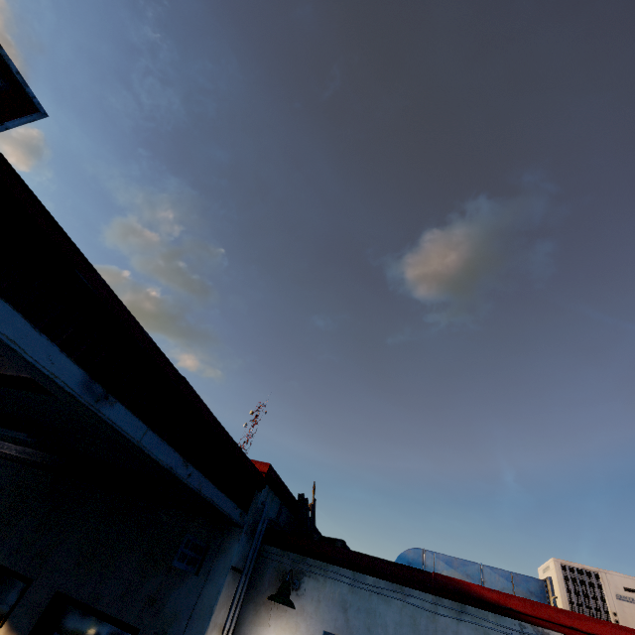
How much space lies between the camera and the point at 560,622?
4.29m

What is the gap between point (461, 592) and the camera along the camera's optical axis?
15.4 feet

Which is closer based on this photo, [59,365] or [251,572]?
[59,365]

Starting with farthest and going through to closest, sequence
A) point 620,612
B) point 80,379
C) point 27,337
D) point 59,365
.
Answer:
1. point 620,612
2. point 80,379
3. point 59,365
4. point 27,337

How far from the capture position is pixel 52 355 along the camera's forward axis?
2430 mm

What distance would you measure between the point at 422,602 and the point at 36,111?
8.61 metres

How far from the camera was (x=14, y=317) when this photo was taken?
2.20m

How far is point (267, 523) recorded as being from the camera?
18.7 feet

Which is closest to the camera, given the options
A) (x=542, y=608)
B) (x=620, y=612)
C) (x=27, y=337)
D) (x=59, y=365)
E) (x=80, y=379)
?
(x=27, y=337)

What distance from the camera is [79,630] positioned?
468 cm

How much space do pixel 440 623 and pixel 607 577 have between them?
10.1 ft

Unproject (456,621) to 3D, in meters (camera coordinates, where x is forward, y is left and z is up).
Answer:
(4.55, -2.00, -4.36)

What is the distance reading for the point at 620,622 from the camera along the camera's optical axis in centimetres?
484

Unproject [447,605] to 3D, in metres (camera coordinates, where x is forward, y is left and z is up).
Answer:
(4.69, -1.93, -4.26)

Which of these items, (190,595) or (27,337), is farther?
(190,595)

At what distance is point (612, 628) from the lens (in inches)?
164

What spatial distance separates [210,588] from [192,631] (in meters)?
0.47

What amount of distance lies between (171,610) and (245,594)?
3.94ft

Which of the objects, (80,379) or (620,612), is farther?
(620,612)

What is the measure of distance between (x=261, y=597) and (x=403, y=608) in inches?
88.9

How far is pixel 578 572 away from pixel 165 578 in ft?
22.2

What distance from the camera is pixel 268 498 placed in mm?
5965

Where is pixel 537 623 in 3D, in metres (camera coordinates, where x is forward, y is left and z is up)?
(4.35, -3.01, -4.19)
